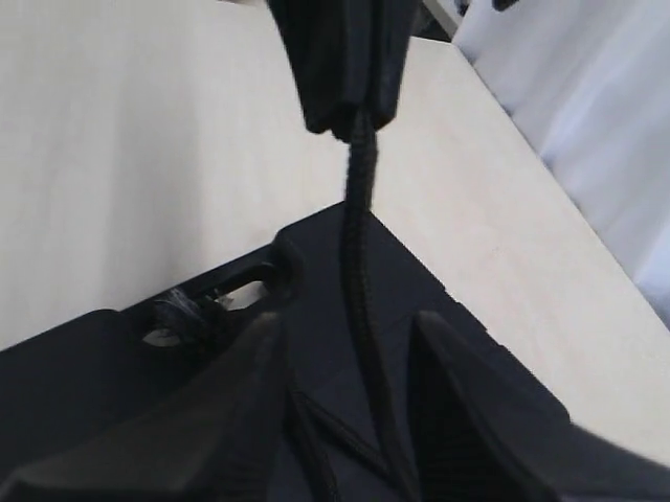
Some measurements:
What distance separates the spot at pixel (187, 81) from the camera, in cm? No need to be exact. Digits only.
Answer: 54
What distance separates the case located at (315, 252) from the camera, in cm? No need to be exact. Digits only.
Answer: 35
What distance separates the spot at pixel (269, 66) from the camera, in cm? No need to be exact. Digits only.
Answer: 62
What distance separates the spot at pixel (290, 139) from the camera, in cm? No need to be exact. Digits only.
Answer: 53
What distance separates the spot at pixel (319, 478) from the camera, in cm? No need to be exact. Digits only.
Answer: 25
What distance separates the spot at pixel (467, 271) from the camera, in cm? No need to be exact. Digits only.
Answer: 48
